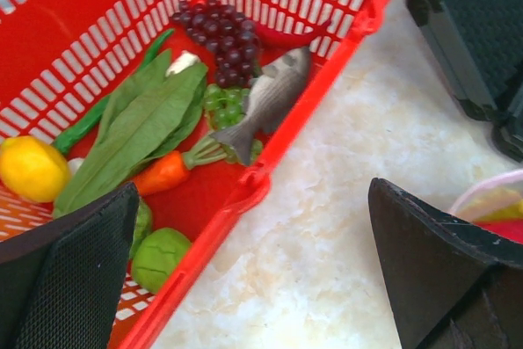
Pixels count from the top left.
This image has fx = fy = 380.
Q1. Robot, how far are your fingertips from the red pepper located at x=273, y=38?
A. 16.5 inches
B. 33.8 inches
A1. A

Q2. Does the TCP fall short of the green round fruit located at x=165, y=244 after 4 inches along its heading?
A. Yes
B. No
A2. B

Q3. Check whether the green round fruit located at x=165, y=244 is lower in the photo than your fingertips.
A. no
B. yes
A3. B

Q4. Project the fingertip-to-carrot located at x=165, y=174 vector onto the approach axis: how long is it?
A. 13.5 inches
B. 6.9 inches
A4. B

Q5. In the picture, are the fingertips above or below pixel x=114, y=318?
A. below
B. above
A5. B

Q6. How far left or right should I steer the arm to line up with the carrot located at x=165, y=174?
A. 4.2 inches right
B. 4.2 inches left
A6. B

